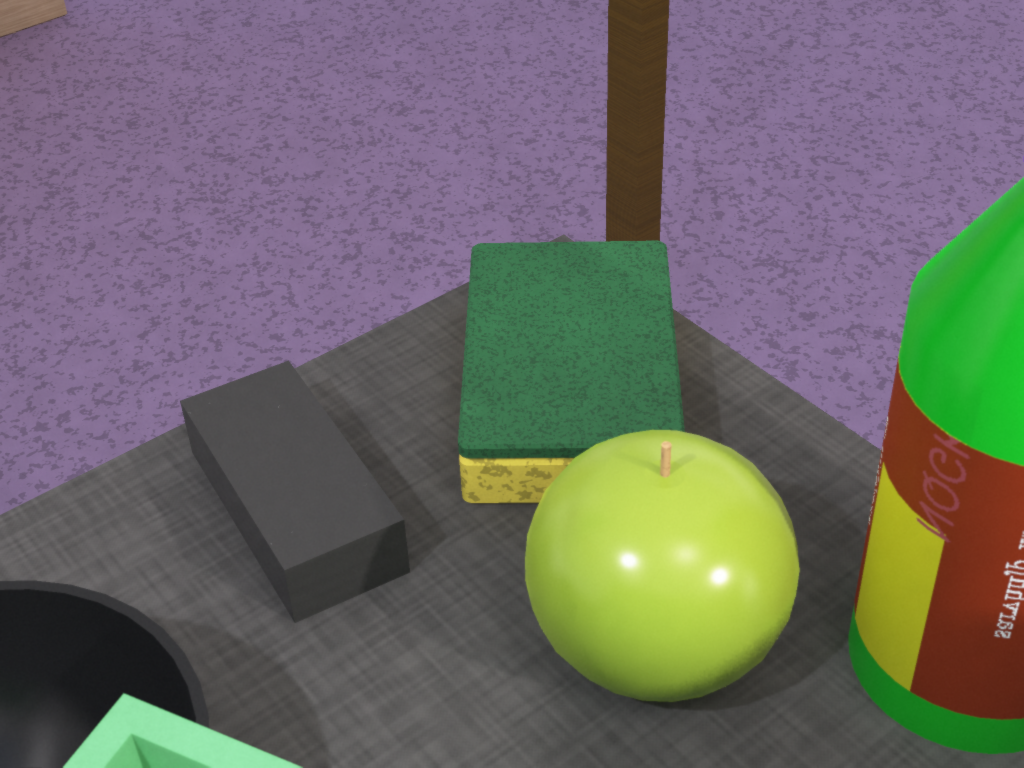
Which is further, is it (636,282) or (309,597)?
(636,282)

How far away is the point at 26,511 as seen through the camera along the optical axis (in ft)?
1.54

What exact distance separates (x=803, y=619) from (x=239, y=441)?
0.583 feet

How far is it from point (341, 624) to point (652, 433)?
10.9 cm

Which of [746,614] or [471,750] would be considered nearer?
[746,614]

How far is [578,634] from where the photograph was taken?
1.235ft

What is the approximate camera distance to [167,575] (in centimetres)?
44.8

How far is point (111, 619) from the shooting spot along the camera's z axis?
378mm

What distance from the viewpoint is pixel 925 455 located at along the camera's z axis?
1.127ft

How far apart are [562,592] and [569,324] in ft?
0.45

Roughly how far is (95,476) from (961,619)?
0.897 feet

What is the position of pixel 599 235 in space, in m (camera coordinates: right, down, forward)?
(0.114, -0.193, 1.931)

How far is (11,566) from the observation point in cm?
45.3

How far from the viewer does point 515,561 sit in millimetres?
448

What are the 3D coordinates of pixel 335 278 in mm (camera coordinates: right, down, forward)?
(-223, -133, 1879)

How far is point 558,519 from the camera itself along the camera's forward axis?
382 mm

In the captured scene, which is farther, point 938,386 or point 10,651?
point 10,651
